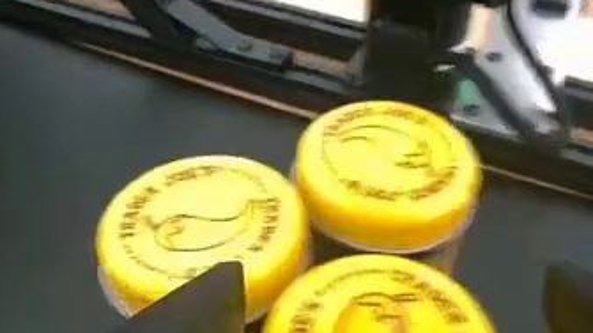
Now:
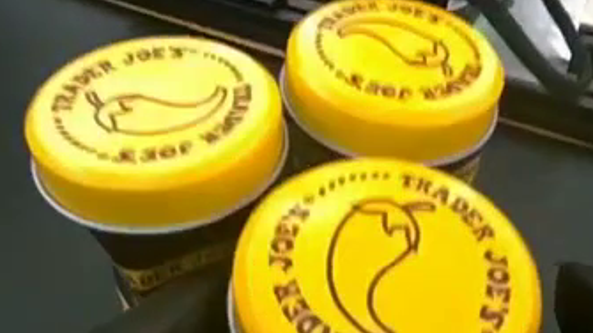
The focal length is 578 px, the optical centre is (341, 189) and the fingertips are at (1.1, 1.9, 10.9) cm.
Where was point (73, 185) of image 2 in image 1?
[142, 296]
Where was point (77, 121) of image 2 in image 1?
[141, 245]
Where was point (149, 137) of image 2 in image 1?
[200, 252]
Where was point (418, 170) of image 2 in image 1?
[405, 266]
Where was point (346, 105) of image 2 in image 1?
[347, 206]
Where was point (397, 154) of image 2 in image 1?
[390, 246]
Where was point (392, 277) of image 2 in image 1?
out of view
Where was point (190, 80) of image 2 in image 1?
[223, 196]
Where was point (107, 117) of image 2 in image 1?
[163, 238]
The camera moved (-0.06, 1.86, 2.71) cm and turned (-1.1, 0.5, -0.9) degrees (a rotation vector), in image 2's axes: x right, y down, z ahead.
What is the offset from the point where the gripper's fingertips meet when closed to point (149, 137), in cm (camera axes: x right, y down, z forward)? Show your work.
Match in image 1: (200, 252)
Lens distortion: small
Without the rotation = (200, 252) rotated by (1.1, -0.5, 0.9) degrees = (194, 239)
Parallax in y = 239 − 137 = 102 px
Pixels from centre = 239 − 189 = 50 px
Depth = (focal length × move down − pixels from centre × move ahead) / parallax = (578 × 1.86 − 50 × 2.71) / 102 = (1075.08 − 135.5) / 102 = 939.58 / 102 = 9.2 cm
Right of the camera = (x − centre x) × depth / focal length = (149 − 341) × 9.2 / 578 = -3.1 cm
Down from the camera = (y − centre y) × depth / focal length = (137 − 189) × 9.2 / 578 = -0.8 cm
Offset = (right, down, depth) − fingertips = (-3.1, -0.8, 9.2) − (1.1, 1.9, 10.9) = (-4.2, -2.7, -1.7) cm
Between the fingers? no
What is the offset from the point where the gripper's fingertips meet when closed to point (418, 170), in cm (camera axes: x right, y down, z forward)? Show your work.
Match in image 1: (405, 266)
Lens distortion: small
Without the rotation = (405, 266) rotated by (1.1, -0.5, 0.9) degrees = (399, 256)
Parallax in y = 256 − 170 = 86 px
Pixels from centre = 256 − 189 = 67 px
Depth = (focal length × move down − pixels from centre × move ahead) / parallax = (578 × 1.86 − 67 × 2.71) / 86 = (1075.08 − 181.57) / 86 = 893.51 / 86 = 10.4 cm
Right of the camera = (x − centre x) × depth / focal length = (418 − 341) × 10.4 / 578 = 1.4 cm
Down from the camera = (y − centre y) × depth / focal length = (170 − 189) × 10.4 / 578 = -0.3 cm
Offset = (right, down, depth) − fingertips = (1.4, -0.3, 10.4) − (1.1, 1.9, 10.9) = (0.3, -2.2, -0.5) cm
Between the fingers? no
